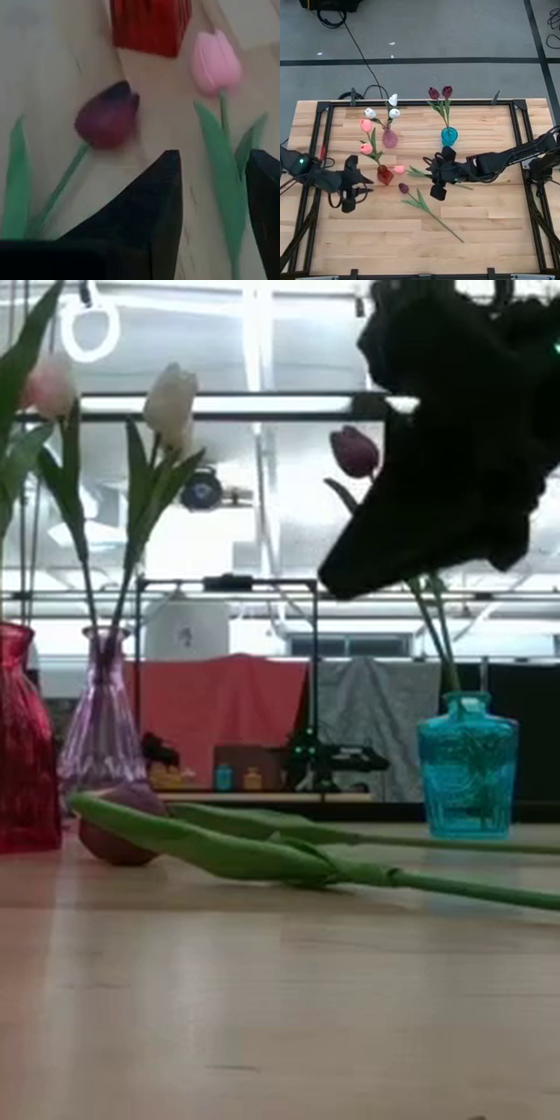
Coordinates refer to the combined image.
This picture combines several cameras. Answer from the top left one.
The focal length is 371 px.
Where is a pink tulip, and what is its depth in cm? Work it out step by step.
Position in the image: (215, 63)
Opposite edges: (199, 33), (224, 88)
Size in pixels = √((224 - 199)² + (88 - 33)²) = 60 px
Actual size ≈ 4.2 cm
Distance = focal length · actual size / size in pixels = 371 · 4.2 / 60 = 26.0 cm
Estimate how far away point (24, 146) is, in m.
0.24
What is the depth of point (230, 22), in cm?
30.1
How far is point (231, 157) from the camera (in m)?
0.24
